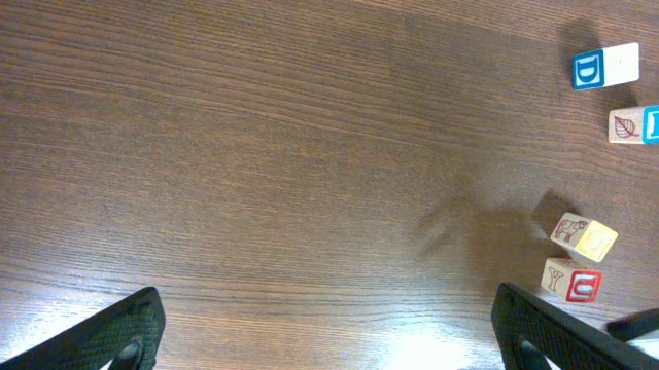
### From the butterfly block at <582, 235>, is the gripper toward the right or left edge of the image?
left

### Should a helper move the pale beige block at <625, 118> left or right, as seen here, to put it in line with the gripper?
left

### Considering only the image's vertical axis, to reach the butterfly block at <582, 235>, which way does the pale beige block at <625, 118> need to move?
down

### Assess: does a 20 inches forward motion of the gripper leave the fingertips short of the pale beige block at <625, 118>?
no

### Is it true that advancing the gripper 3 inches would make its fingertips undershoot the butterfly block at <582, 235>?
yes

